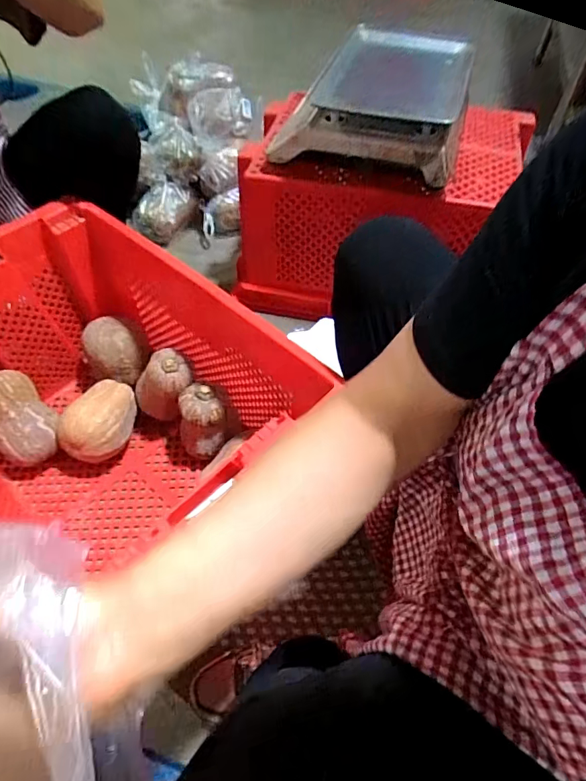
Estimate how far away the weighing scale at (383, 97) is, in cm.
82.1
